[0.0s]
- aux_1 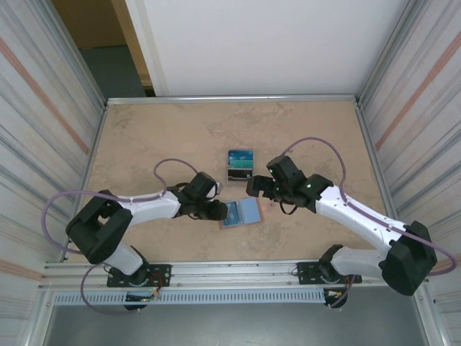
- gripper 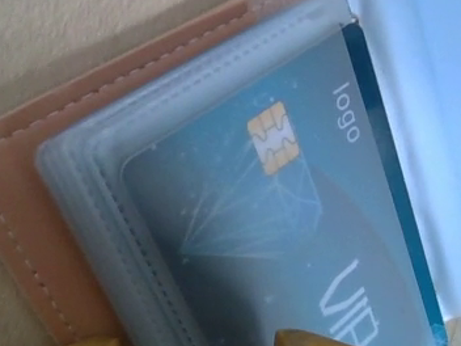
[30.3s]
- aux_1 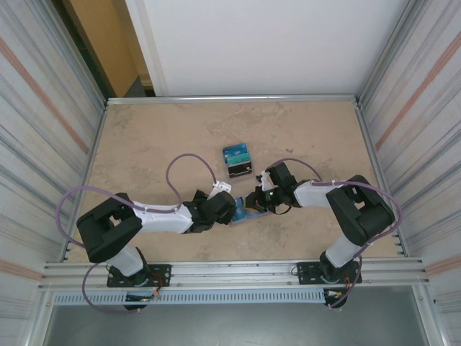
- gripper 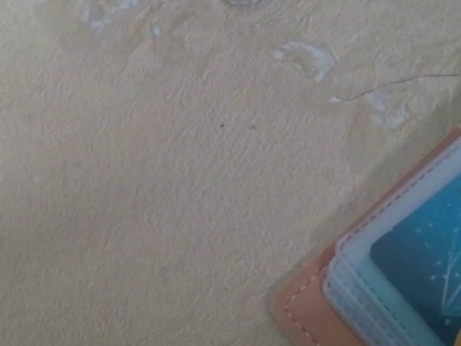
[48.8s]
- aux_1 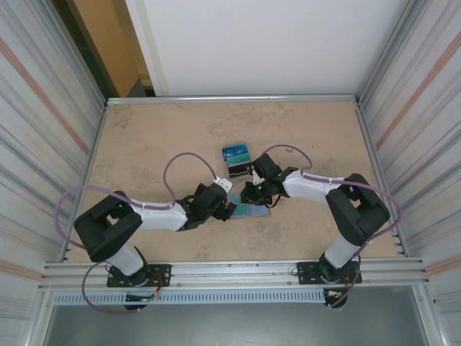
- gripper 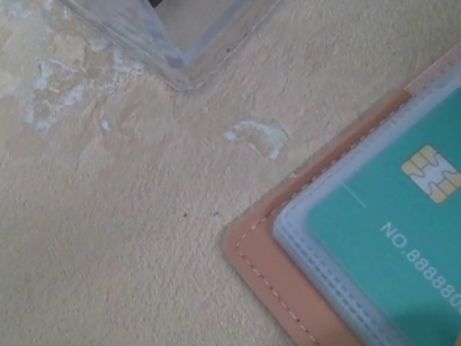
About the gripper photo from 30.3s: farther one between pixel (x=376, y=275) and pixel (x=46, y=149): pixel (x=46, y=149)
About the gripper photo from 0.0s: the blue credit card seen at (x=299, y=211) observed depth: 9.8 cm
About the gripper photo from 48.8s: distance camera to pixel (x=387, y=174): 11.2 cm
